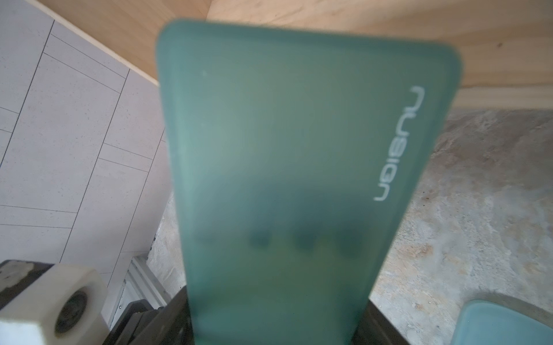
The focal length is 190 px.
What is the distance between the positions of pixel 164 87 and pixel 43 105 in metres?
0.594

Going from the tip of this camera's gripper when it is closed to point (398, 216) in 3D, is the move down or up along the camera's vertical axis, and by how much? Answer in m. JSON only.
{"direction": "up", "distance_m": 0.041}

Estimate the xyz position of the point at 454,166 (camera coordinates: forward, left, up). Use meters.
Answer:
(0.236, -0.226, 0.016)

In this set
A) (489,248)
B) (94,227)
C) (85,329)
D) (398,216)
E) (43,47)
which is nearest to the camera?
(398,216)

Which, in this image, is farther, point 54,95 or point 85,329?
point 54,95

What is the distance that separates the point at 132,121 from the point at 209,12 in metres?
0.456

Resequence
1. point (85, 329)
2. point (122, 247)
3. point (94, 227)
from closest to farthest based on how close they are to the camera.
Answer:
point (85, 329), point (94, 227), point (122, 247)

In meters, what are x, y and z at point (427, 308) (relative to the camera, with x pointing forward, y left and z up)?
(0.225, -0.184, -0.139)

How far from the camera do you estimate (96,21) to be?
0.482ft

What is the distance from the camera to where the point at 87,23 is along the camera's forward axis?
144mm

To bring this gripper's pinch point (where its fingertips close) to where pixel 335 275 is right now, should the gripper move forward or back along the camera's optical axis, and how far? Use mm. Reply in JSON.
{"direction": "back", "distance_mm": 32}

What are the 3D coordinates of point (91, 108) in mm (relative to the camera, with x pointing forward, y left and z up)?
(467, 428, 164)

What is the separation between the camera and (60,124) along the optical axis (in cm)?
43.5

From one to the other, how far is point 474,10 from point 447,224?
0.225m

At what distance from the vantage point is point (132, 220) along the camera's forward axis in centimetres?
60.1

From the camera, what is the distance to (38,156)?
1.389 feet

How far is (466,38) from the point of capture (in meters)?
0.082

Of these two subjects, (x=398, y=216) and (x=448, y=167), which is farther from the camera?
(x=448, y=167)

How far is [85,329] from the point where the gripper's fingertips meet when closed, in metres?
0.114

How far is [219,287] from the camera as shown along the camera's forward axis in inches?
2.60

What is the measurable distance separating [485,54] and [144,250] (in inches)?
31.86

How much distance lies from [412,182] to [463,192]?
0.850 ft

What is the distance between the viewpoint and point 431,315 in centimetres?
22.1

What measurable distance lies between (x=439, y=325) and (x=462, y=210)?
0.409 ft

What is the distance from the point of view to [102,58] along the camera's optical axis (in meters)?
0.461

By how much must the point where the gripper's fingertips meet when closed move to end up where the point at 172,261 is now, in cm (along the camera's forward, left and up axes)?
(41.9, 25.7, -14.8)

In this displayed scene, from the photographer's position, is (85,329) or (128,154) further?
(128,154)
